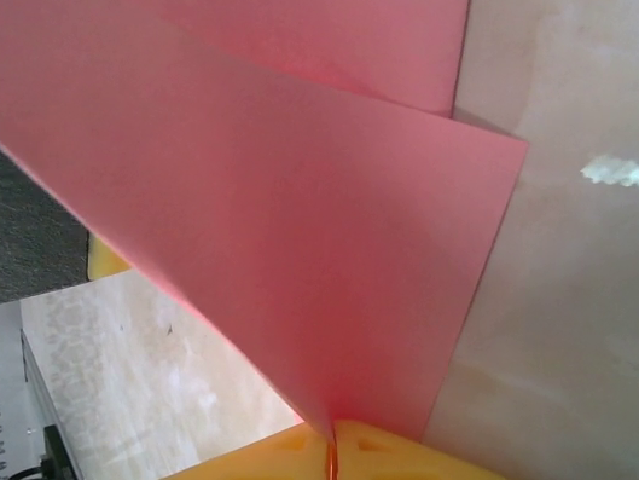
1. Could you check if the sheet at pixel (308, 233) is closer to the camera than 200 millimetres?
Yes
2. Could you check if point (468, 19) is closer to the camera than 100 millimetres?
Yes
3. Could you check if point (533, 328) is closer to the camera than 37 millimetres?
No
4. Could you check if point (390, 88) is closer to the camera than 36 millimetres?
No
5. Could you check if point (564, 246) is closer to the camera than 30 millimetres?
No
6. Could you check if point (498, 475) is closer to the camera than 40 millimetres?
No
